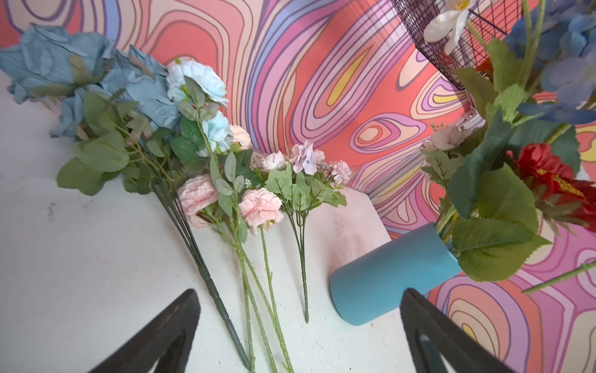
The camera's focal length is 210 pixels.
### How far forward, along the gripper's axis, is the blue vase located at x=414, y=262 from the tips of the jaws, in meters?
0.16 meters

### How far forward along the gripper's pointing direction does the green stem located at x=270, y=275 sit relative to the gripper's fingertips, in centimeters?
17 centimeters

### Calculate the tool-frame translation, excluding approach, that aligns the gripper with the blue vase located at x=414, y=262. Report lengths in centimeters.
17 centimeters right, 15 centimeters down

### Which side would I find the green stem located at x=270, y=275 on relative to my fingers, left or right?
Left

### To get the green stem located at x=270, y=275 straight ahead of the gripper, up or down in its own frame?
Down

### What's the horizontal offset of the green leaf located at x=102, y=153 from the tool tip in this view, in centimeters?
21 centimeters left

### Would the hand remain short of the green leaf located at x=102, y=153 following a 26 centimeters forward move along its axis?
No

